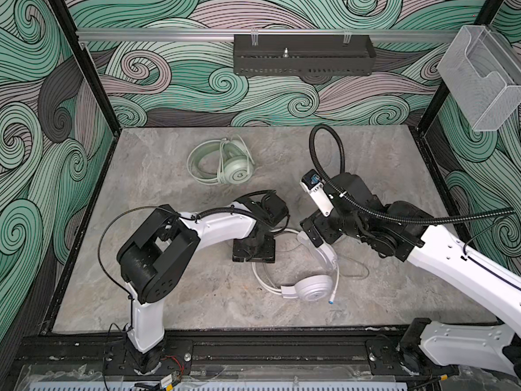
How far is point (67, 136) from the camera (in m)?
0.980
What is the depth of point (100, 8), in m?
0.935
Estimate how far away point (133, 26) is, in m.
0.977
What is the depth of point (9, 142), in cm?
74.4
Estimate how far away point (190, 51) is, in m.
1.050
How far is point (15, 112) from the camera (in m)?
0.761
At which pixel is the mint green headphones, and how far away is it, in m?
(224, 161), 1.036 m
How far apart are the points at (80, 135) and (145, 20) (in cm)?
42.1
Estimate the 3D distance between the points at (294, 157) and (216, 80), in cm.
38.7
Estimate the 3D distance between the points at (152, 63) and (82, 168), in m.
0.414
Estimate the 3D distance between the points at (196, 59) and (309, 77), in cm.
39.3
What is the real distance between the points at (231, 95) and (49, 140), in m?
0.592
